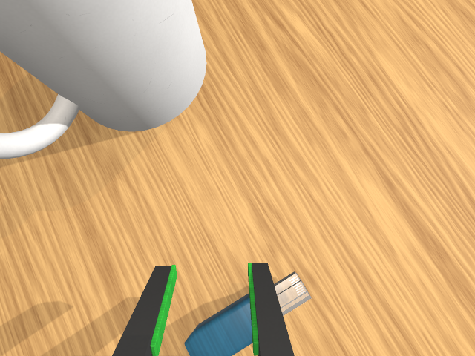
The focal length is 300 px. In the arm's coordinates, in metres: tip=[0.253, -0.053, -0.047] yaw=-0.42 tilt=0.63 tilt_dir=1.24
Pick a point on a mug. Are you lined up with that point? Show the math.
Mug: at (103, 62)
Where the gripper would land if lowered straight down: (220, 263)
Error right in the image ≈ -0.031 m
Error up in the image ≈ 0.069 m
Image right, in the arm's axes = (cos(yaw), sin(yaw)) = (cos(-0.42), sin(-0.42)) = (0.913, -0.408)
Image up, in the arm's axes = (-sin(yaw), cos(yaw)) = (0.408, 0.913)
Move = error right * image right + error up * image up = -0.031 * (0.913, -0.408) + 0.069 * (0.408, 0.913) = (0.000, 0.076) m
Goal = tip + move = (0.253, -0.053) + (0.000, 0.076) = (0.253, 0.023) m
Distance to move = sqrt(0.000^2 + 0.076^2) = 0.076 m
Lined up (within 0.02 m)? 0.076 >= 0.02, so no
